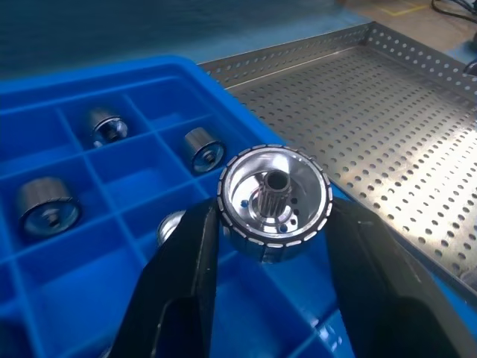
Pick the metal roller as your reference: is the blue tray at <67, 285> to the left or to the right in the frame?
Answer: Left.
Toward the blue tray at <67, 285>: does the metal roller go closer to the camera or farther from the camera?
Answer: Farther.
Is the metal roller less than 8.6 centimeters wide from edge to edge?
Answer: Yes.
